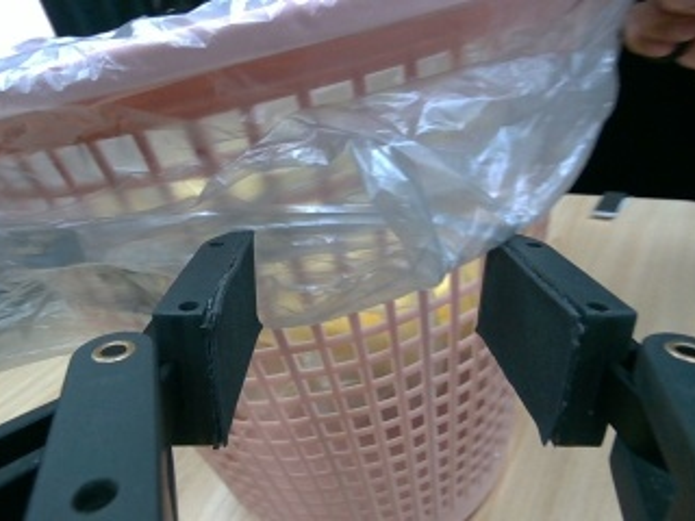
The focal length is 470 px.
distance from camera to pixel (400,437)?
Roughly 19.0 centimetres from the viewpoint.
Along the viewing direction, how far away is pixel (474,469)?
22.8 centimetres.
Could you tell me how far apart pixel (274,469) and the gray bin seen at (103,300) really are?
I can't find the gray bin in this picture.
Any lattice wall in view?
yes
